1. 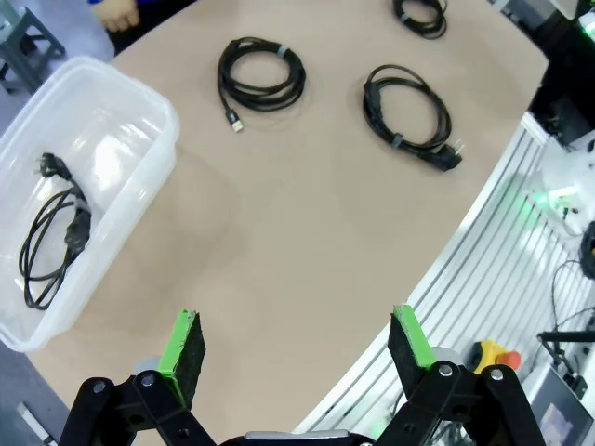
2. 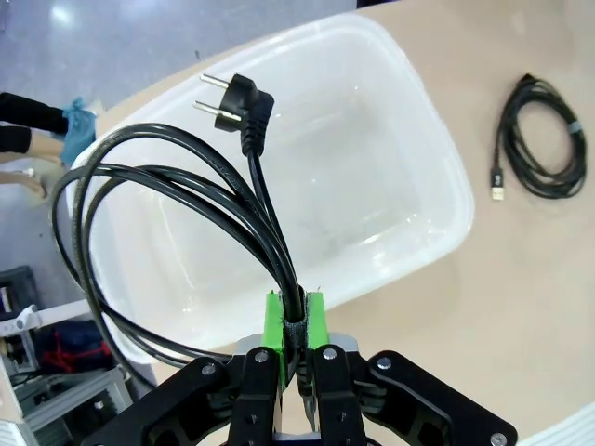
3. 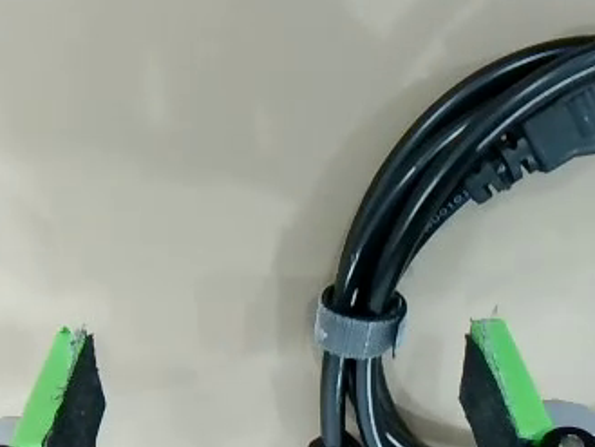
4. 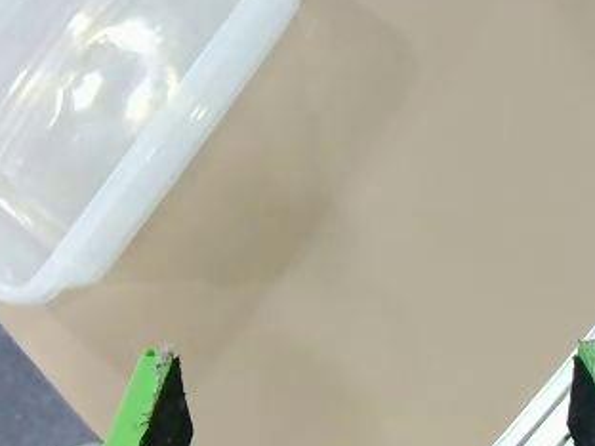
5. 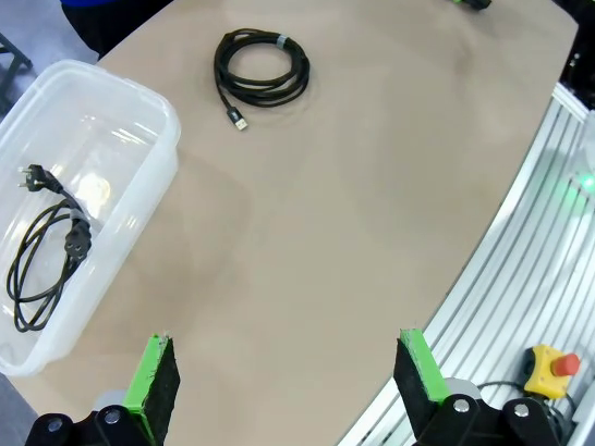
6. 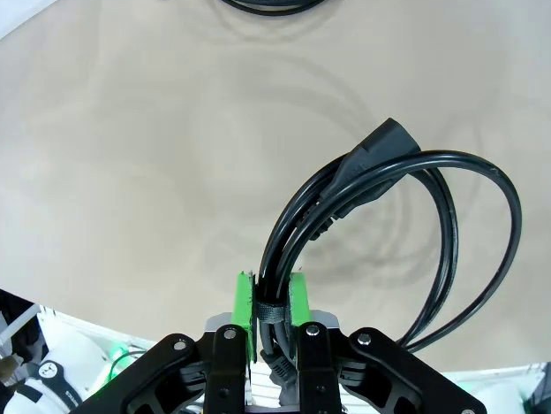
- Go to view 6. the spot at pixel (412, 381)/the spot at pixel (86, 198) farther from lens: the spot at pixel (86, 198)
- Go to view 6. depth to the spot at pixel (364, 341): 9.9cm
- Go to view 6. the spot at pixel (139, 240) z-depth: 27.1cm
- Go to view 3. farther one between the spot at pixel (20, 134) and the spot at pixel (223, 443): the spot at pixel (223, 443)
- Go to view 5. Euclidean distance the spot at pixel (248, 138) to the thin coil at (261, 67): 11.7cm
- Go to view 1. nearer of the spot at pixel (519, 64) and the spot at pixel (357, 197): the spot at pixel (357, 197)
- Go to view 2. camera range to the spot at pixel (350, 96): 33.9cm
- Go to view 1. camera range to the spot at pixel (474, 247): 63.6cm
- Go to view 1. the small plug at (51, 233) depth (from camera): 38.7cm
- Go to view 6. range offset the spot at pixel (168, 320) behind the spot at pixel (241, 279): 15.4cm
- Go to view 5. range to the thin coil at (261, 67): 53.6cm
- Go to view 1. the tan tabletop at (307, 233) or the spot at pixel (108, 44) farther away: the spot at pixel (108, 44)
